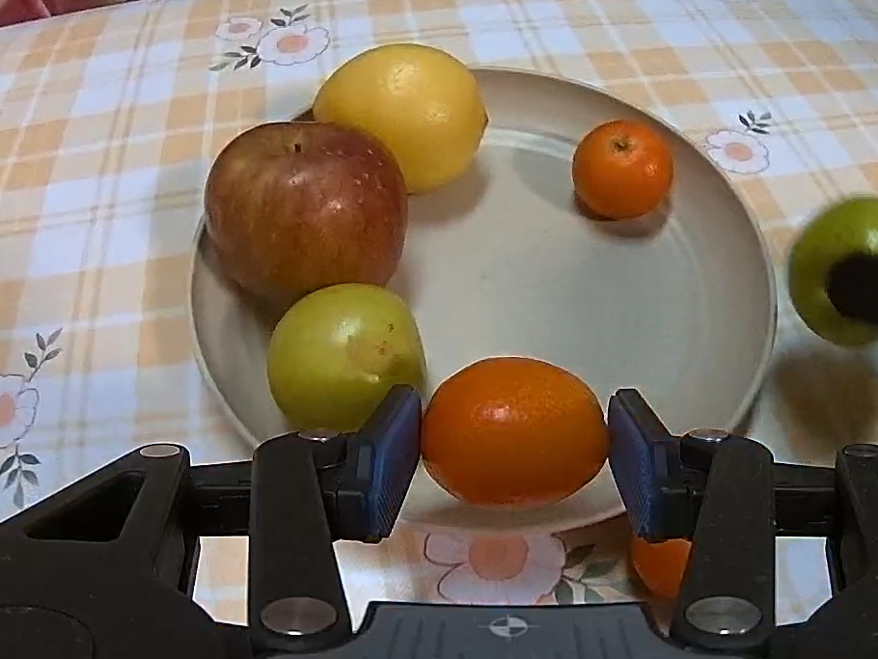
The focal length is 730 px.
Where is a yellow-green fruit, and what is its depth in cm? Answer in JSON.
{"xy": [344, 352], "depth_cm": 18.6}
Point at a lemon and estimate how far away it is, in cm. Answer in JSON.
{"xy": [402, 113], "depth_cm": 24.7}
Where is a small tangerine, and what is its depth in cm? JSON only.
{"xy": [622, 169], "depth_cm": 26.3}
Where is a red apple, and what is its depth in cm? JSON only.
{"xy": [306, 207], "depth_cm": 20.4}
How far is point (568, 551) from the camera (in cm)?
19.6
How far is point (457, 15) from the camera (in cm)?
38.6
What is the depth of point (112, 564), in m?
0.062
